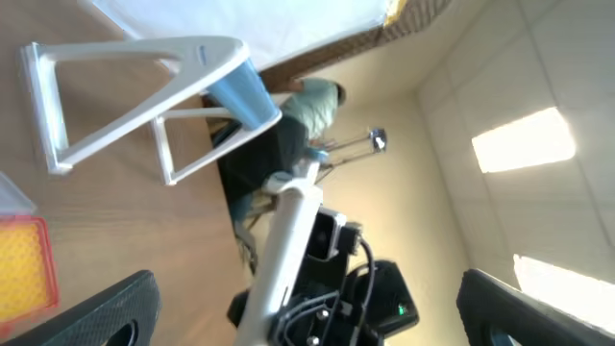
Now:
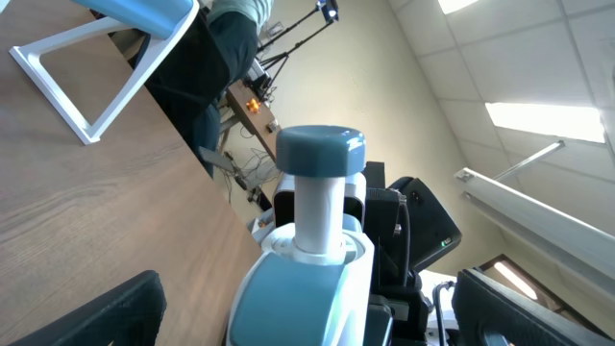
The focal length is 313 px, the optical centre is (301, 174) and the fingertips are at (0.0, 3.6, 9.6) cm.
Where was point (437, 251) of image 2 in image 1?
[396, 319]
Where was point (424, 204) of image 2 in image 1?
[391, 280]
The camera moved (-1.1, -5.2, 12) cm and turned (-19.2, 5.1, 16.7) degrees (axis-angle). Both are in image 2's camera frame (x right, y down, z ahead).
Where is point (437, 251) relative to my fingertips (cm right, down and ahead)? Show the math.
In image 1: (396, 319)
Lens distortion: small
With the camera's turn undone = (396, 319) rotated by (19.2, -5.1, -16.7) degrees = (380, 179)
Disparity in y = 179 - 251 = -72 px
Pixels from centre = 179 - 174 = 5 px
Depth = (focal length * move down - pixels from centre * move ahead) / disparity = (313 * (-5.2) - 5 * 12) / (-72) = (-1627.6 - 60) / (-72) = -1687.6 / (-72) = 23.4 cm
Right of the camera = (x - centre x) * depth / focal length = (437 - 301) * 23.4 / 313 = 10.2 cm
Down from the camera = (y - centre y) * depth / focal length = (251 - 174) * 23.4 / 313 = 5.8 cm
Offset = (right, down, depth) - fingertips = (10.2, 5.8, 23.4) - (0.0, 3.6, 9.6) = (10.2, 2.2, 13.8) cm
Between the fingers? no
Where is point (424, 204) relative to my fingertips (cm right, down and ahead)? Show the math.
In image 1: (391, 280)
Lens distortion: small
With the camera's turn undone = (391, 280) rotated by (19.2, -5.1, -16.7) degrees = (369, 147)
Disparity in y = 147 - 204 = -57 px
Pixels from centre = 147 - 174 = -27 px
Depth = (focal length * move down - pixels from centre * move ahead) / disparity = (313 * (-5.2) - (-27) * 12) / (-57) = (-1627.6 - (-324)) / (-57) = -1303.6 / (-57) = 22.9 cm
Right of the camera = (x - centre x) * depth / focal length = (424 - 301) * 22.9 / 313 = 9.0 cm
Down from the camera = (y - centre y) * depth / focal length = (204 - 174) * 22.9 / 313 = 2.2 cm
Offset = (right, down, depth) - fingertips = (9.0, 2.2, 22.9) - (0.0, 3.6, 9.6) = (9.0, -1.4, 13.3) cm
Between the fingers? no
